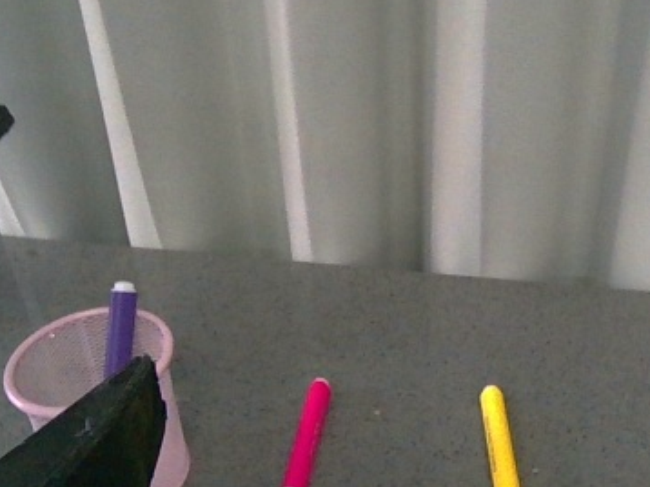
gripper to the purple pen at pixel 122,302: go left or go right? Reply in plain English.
Compared with the jaws, the purple pen at pixel 122,302 is off to the left.
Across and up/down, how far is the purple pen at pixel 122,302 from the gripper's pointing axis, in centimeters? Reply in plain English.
Aligning the claw with the purple pen at pixel 122,302 in gripper coordinates takes 16.7 cm left and 18.8 cm down.
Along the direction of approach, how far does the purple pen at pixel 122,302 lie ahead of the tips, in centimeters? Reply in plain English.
For the fingertips to be even with the purple pen at pixel 122,302, the arm must advance 27.1 cm.
